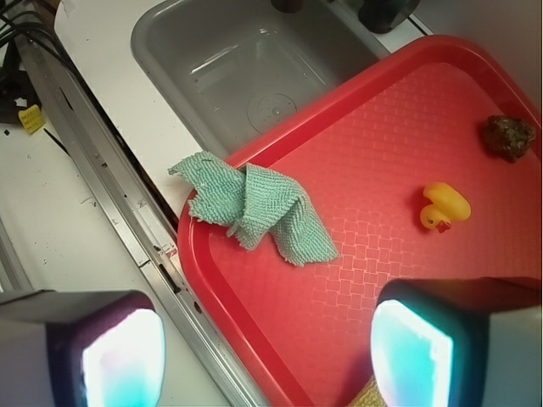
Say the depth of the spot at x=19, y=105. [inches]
9.2
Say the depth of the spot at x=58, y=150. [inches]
8.9
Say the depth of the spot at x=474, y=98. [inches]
8.8
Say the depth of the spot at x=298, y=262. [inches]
7.0
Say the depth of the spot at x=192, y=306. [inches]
7.1
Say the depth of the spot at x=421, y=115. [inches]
8.6
